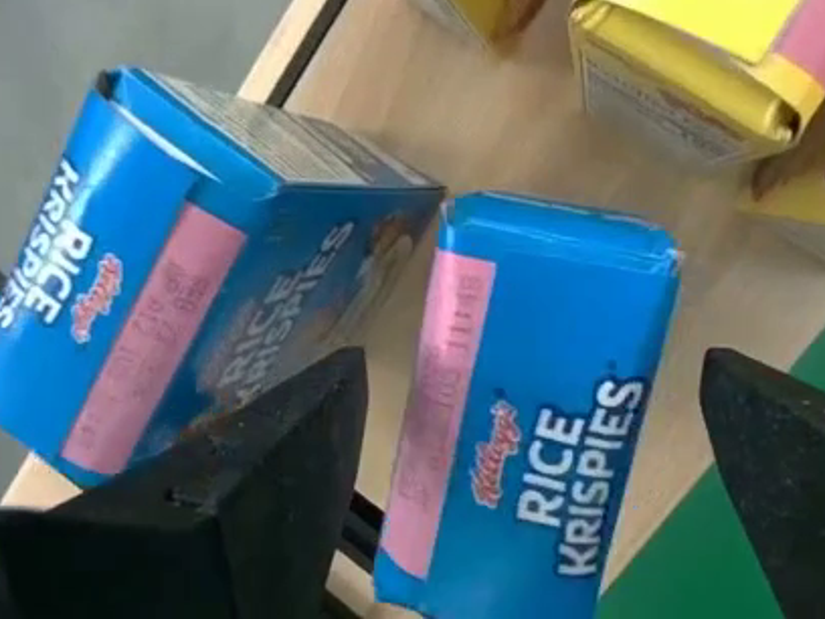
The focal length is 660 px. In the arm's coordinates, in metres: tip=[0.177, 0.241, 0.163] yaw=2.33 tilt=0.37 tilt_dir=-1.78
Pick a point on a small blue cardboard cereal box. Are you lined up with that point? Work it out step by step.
Small blue cardboard cereal box: pixel (555, 274)
Going straight down, the gripper lands at: (537, 375)
Error right in the picture ≈ 0.004 m
Error up in the picture ≈ 0.017 m
Picture right, in the arm's axes = (cos(yaw), sin(yaw)) = (cos(2.33), sin(2.33)) = (-0.688, 0.725)
Picture up, in the arm's axes = (-sin(yaw), cos(yaw)) = (-0.725, -0.688)
Move = error right * picture right + error up * picture up = 0.004 * (-0.688, 0.725) + 0.017 * (-0.725, -0.688) = (-0.015, -0.009) m
Target = tip + move = (0.177, 0.241) + (-0.015, -0.009) = (0.162, 0.232) m
Length of the move = sqrt((-0.015)^2 + (-0.009)^2) = 0.017 m
Lined up (within 0.02 m)? 0.017 < 0.02, so yes
